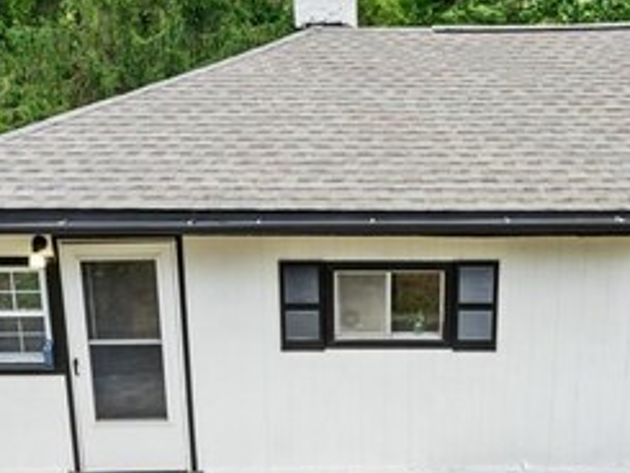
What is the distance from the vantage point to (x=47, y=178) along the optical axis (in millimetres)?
6821

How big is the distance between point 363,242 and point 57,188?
7.49 ft

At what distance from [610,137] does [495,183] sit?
1.42 meters

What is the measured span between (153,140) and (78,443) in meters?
2.57

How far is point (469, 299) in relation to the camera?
6.50 meters

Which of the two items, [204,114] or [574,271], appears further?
[204,114]

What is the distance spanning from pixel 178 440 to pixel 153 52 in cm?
1058

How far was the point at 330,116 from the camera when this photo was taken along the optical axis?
796 centimetres

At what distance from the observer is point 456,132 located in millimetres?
7552

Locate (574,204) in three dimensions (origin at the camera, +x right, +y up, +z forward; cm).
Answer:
(188, 22, 621)

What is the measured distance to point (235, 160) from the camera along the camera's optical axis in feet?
23.4

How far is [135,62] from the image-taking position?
52.8 feet

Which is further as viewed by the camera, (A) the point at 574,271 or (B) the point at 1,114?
(B) the point at 1,114

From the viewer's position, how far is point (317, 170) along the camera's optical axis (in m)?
6.88

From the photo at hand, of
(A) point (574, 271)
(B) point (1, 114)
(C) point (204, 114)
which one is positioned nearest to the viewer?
(A) point (574, 271)

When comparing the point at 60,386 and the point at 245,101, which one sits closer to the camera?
the point at 60,386

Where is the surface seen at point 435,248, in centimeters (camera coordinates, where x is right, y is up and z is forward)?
(91, -10, 646)

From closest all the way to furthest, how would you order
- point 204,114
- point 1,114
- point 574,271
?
point 574,271 → point 204,114 → point 1,114

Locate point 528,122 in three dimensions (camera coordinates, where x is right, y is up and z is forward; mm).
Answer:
(1894, 989, 7725)

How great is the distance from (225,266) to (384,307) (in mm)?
1244

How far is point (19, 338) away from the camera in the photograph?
683 cm

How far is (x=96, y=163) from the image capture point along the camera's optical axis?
280 inches

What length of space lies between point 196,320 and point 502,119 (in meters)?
3.28
